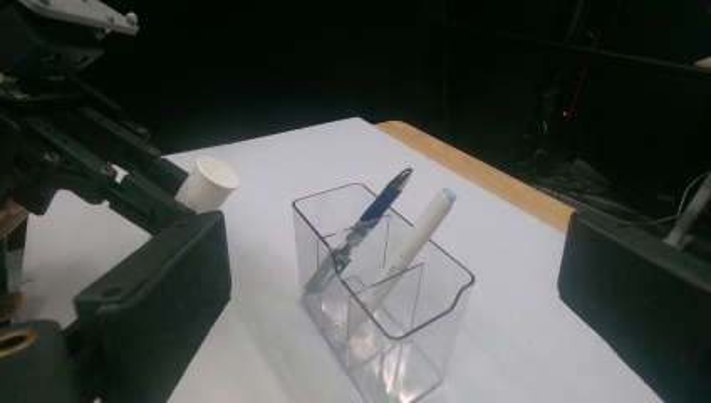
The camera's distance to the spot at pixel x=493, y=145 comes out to 167.6 centimeters.
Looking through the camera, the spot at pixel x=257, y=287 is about 32.9 centimeters away.
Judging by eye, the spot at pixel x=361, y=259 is 28.5 centimeters from the camera.
